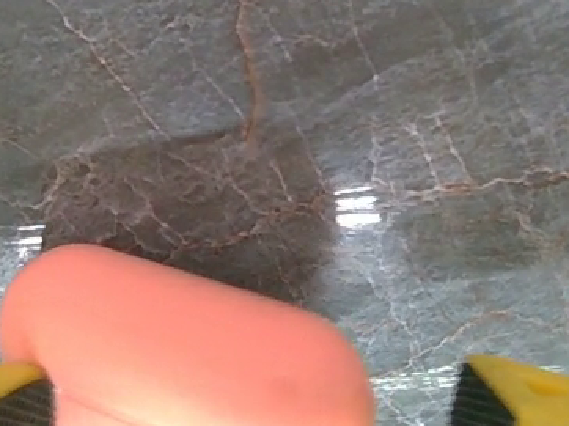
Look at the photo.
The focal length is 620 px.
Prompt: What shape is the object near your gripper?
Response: Elongated with rounded ends.

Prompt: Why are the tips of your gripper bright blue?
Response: They're yellow and black, not blue.

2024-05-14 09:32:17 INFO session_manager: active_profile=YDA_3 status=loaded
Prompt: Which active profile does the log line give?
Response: The active profile in the log line is YDA_3.

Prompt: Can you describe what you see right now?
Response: I see a smooth, rounded coral-coloured object between two yellow and black gripper fingertips, above a shiny dark grey-green surface with brownish and white veins.

